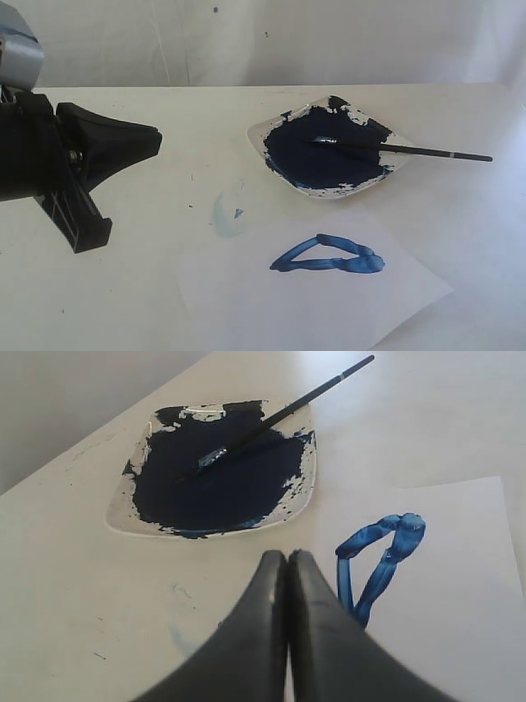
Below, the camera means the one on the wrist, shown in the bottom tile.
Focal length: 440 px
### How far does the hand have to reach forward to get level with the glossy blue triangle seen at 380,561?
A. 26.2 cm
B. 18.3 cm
A.

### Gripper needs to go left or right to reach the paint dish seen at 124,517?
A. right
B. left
B.

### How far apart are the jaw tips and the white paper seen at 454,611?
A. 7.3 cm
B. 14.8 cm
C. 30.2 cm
C.

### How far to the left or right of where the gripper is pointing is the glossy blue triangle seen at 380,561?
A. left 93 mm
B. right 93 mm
B.

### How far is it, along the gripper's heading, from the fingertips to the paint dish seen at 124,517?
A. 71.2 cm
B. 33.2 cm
B.

